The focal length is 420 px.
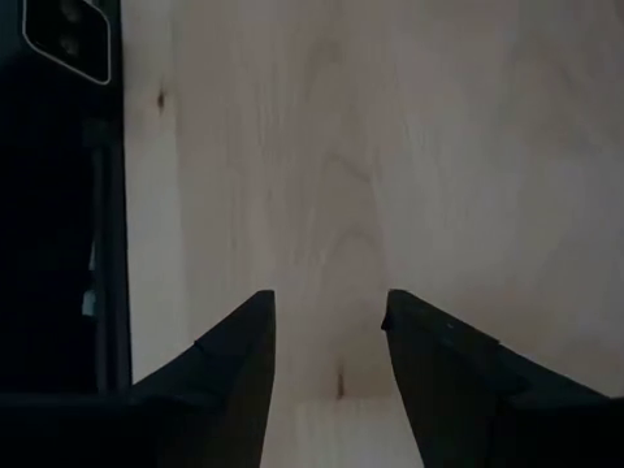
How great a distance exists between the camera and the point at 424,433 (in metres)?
0.08

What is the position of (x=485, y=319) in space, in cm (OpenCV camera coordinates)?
(5.6, 2.8, 13.9)

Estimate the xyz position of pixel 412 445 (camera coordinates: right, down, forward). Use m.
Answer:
(0.033, 0.070, 0.140)

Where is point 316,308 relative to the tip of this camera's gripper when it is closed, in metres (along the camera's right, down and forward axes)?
(-0.004, 0.009, 0.049)

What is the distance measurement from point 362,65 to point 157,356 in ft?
0.49

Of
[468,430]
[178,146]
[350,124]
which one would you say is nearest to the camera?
[468,430]

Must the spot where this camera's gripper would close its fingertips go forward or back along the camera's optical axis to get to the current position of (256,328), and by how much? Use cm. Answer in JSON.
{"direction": "back", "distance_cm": 3.0}

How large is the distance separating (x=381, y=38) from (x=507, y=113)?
57 mm

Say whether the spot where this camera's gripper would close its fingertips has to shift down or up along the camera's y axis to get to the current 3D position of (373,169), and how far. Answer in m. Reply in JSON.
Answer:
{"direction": "up", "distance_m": 0.043}

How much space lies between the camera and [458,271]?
0.471 ft

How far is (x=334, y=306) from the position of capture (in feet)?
0.51

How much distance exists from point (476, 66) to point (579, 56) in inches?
1.22

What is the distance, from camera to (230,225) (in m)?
0.18

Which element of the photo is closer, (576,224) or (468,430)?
(468,430)

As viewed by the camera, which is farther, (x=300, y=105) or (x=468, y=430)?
(x=300, y=105)

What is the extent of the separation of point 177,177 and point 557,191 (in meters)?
0.15

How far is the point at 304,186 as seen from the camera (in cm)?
16.8

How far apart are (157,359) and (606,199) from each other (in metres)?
0.18

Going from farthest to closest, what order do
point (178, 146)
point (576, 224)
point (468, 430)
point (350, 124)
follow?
point (178, 146) > point (350, 124) > point (576, 224) > point (468, 430)

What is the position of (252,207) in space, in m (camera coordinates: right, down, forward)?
(-0.025, -0.011, 0.175)

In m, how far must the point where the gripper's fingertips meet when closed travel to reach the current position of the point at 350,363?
0.05

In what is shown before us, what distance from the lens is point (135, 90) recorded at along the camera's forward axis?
0.685 feet

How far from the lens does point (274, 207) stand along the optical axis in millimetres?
171

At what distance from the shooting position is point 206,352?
0.07 metres

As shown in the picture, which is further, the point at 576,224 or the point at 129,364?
the point at 129,364

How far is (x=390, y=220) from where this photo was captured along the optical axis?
0.15 m

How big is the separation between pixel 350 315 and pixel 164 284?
0.09 meters
